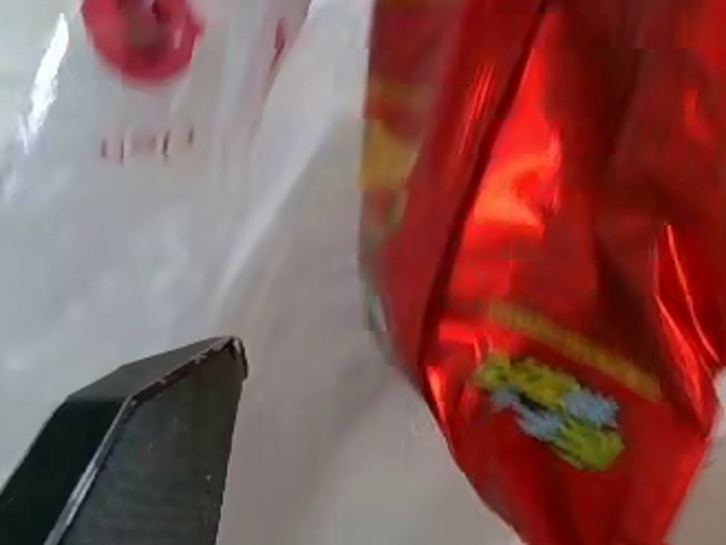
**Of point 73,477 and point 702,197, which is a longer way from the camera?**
point 702,197

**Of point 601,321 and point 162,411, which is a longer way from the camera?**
point 601,321

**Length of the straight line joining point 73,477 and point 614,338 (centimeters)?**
6.3 cm

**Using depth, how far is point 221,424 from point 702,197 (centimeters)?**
6.1 cm

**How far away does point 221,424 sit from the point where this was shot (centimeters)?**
10.0 cm

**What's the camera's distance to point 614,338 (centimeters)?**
10.3 cm

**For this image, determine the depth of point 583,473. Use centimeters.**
10.5 cm

